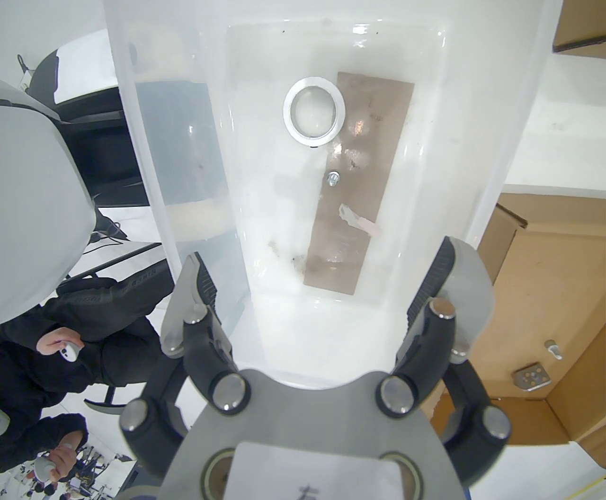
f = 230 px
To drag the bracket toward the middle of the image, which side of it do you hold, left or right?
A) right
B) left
B
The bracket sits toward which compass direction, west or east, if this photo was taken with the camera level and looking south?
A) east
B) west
B
